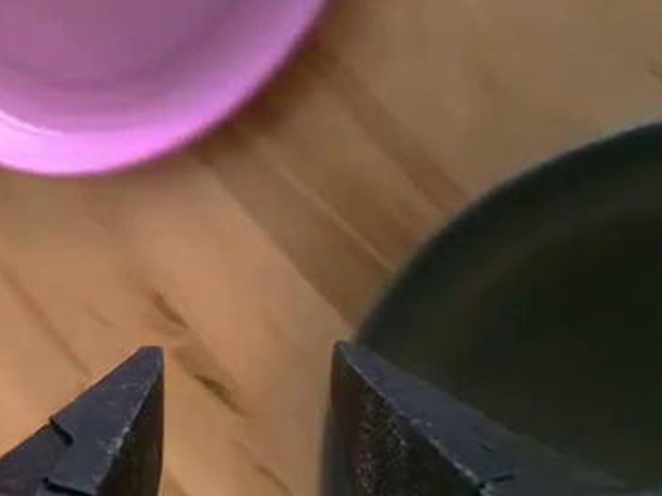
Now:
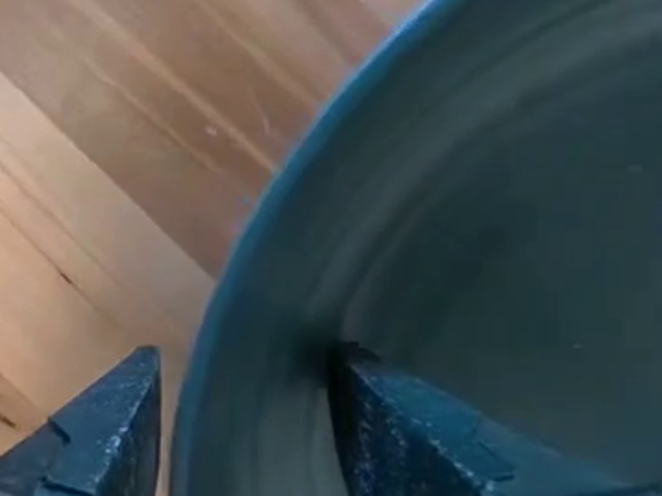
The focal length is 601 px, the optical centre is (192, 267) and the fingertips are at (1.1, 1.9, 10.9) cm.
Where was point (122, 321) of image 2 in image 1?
[306, 353]
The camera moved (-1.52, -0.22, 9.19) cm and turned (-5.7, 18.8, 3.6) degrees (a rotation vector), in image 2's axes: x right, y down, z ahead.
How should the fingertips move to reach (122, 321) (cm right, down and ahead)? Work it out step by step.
Same point in image 1: (306, 353)
Lens distortion: small
Corrected for the turn = (306, 353) rotated by (5.7, -18.8, -3.6) degrees = (110, 291)
Parallax in y = 291 - 321 = -30 px
Pixels from centre = 291 - 267 = 24 px
Depth = (focal length * move down - pixels from centre * move ahead) / parallax = (601 * (-0.22) - 24 * 9.19) / (-30) = (-132.22 - 220.56) / (-30) = -352.78 / (-30) = 11.8 cm
Right of the camera = (x - centre x) * depth / focal length = (122 - 192) * 11.8 / 601 = -1.4 cm
Down from the camera = (y - centre y) * depth / focal length = (321 - 267) * 11.8 / 601 = 1.1 cm
From the fingertips = (right, down, depth) - fingertips = (-1.4, 1.1, 11.8) - (1.1, 1.9, 10.9) = (-2.5, -0.8, 0.9) cm
Is that point where the fingertips would close? maybe
